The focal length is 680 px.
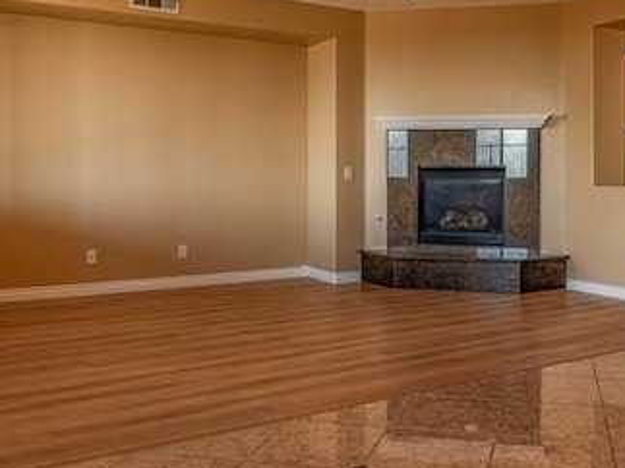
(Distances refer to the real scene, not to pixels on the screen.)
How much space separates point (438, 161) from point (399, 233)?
0.84 m

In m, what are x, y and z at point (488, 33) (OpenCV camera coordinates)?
(1.74, -1.98, 6.46)

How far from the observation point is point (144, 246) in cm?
667

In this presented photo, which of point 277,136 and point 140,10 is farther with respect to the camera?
point 277,136

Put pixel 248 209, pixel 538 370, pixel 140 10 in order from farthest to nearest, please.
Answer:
pixel 248 209 → pixel 140 10 → pixel 538 370

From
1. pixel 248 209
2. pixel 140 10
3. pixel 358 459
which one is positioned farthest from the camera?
pixel 248 209

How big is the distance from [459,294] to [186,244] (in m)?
2.66

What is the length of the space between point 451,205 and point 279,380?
145 inches

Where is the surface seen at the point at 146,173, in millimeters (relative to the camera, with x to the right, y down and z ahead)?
(-1527, -584, 6607)

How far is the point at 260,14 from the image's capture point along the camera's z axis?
6392mm

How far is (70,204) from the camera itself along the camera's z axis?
6361mm

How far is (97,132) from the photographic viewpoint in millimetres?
6396

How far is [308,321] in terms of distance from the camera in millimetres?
5243

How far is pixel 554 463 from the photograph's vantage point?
2.64m

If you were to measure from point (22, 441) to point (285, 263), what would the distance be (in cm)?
433

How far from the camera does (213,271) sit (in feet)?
22.9

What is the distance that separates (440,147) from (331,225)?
4.42 ft

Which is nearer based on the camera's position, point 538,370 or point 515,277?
point 538,370

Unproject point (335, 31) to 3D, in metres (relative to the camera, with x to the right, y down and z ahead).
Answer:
(0.24, -2.02, 6.70)

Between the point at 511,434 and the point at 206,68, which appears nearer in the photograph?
the point at 511,434

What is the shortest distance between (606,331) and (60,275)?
461 centimetres

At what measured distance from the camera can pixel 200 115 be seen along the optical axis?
6.77 metres

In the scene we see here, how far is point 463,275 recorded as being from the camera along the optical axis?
627cm
